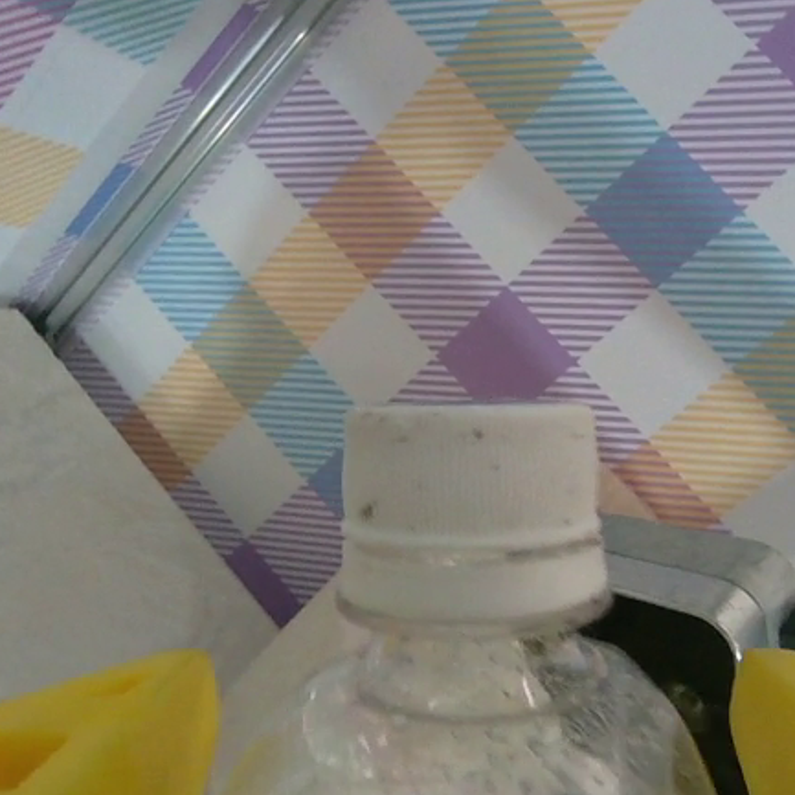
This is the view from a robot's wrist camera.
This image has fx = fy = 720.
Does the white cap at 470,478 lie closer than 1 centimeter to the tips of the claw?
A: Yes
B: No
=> B
